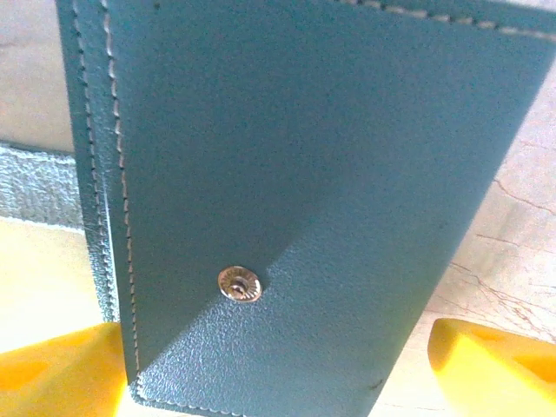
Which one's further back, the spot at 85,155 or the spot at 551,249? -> The spot at 551,249.
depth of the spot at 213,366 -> 0.083 meters.
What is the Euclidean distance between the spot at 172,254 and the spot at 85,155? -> 0.024 meters.
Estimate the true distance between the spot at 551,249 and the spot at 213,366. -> 0.090 meters.
